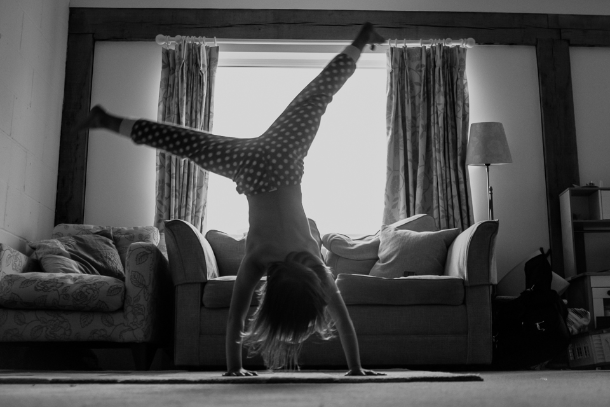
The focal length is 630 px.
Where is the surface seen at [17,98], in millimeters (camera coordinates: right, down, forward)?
(-1759, -643, 3842)

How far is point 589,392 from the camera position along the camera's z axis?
130 centimetres

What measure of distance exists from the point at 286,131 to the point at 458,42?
304 cm

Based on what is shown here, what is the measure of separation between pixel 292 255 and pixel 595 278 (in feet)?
9.27

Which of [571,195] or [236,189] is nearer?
[236,189]

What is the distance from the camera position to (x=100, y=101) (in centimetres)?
469

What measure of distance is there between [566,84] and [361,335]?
9.66 feet

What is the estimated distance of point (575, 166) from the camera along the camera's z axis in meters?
4.72

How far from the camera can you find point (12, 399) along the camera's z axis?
1.17 meters

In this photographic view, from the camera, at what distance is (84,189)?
457 centimetres

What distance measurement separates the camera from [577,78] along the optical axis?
490 centimetres

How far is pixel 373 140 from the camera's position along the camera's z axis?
4.86 metres

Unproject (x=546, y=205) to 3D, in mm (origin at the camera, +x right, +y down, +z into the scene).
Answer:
(1813, 12, 4707)

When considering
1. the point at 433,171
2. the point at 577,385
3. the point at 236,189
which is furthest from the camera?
the point at 433,171

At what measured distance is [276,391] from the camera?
1426mm

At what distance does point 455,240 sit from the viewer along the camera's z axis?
3566 mm

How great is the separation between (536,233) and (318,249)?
3088mm

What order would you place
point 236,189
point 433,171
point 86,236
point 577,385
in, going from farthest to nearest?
point 433,171 > point 86,236 > point 236,189 > point 577,385

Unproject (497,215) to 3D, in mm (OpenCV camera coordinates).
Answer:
(1437, 92, 4680)

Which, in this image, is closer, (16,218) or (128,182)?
(16,218)

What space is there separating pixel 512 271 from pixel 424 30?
1.94m

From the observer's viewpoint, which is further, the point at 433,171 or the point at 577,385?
the point at 433,171

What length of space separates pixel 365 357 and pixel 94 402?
2.07 meters
